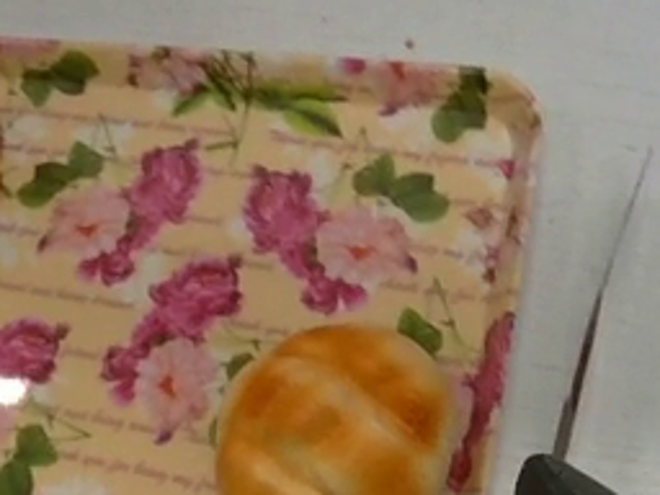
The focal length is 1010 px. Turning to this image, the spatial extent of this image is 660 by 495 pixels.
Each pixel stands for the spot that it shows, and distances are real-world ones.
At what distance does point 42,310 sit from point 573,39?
22.3 cm

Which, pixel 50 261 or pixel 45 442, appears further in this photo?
pixel 50 261

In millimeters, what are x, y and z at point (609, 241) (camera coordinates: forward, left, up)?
(357, -96, 2)

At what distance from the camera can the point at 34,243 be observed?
15.40 inches

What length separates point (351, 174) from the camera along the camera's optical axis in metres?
0.381

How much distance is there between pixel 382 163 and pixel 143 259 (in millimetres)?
96

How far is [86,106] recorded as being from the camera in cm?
41.3

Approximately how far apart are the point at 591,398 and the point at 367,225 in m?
0.100

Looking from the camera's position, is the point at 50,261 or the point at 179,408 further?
the point at 50,261

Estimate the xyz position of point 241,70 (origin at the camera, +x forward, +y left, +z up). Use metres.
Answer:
(0.397, 0.035, 0.067)

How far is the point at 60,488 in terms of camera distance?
13.85 inches

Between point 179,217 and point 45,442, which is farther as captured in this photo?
point 179,217

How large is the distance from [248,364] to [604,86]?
6.60 inches

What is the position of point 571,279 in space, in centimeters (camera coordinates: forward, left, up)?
(35.3, -8.3, -1.2)

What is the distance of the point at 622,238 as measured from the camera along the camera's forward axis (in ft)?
1.169

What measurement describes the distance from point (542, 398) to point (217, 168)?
14.9cm

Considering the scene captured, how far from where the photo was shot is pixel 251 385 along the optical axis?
0.312 m

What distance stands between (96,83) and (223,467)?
7.29 inches

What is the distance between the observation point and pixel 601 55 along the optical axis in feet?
1.264

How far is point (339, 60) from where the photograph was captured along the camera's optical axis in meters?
0.386

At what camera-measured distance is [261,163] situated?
388mm
